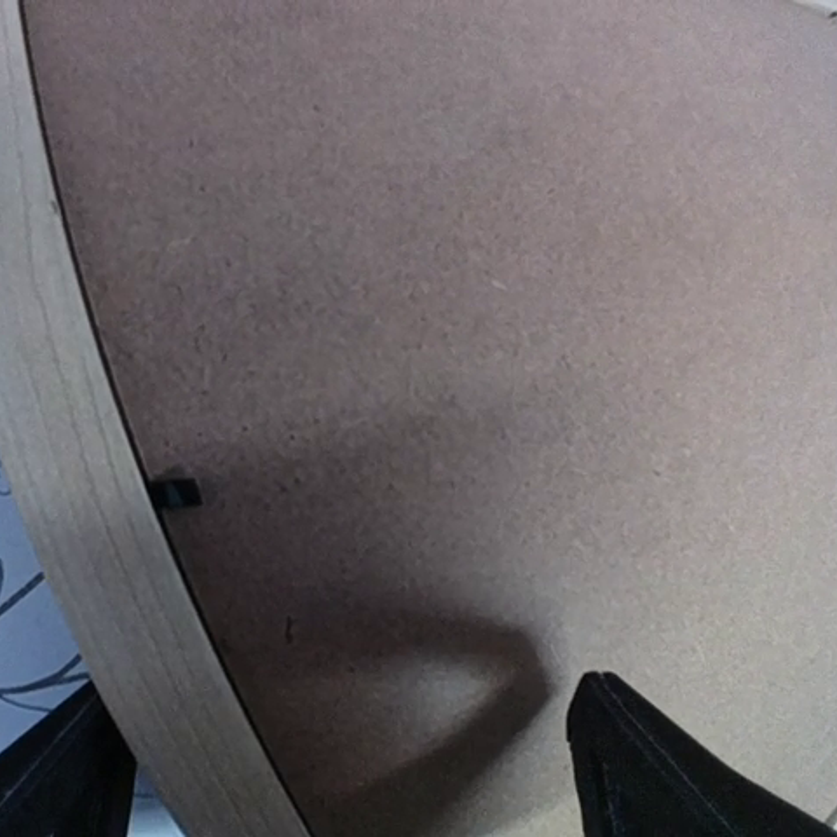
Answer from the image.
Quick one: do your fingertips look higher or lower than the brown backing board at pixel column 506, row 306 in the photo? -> lower
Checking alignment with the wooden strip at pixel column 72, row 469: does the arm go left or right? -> left
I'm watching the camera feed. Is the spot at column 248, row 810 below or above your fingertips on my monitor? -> below
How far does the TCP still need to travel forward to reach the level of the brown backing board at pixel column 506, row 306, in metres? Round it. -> 0.04
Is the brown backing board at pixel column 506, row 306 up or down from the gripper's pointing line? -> up
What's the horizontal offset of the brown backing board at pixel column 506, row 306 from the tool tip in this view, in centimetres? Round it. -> 3 to the right
